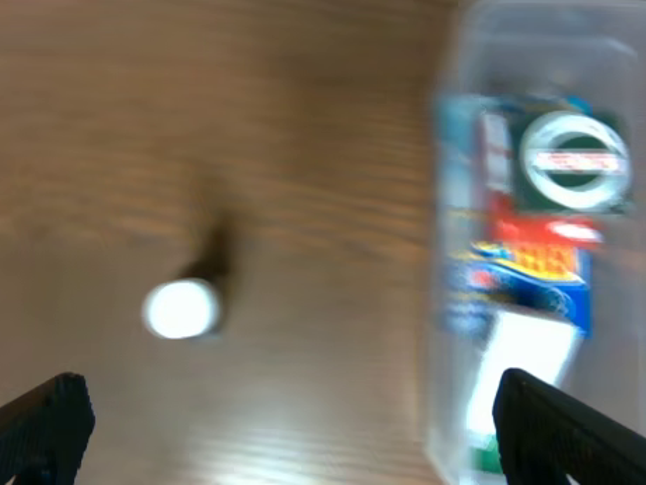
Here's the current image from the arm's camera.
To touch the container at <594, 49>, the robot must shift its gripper 7.5 inches right, 2.0 inches up and 8.8 inches forward.
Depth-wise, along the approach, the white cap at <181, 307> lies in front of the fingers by 4.9 inches.
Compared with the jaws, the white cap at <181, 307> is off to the left.
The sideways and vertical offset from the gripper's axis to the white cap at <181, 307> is 2.0 inches left and 2.6 inches down.
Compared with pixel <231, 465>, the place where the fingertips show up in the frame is higher.
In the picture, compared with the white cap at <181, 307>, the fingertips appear lower.
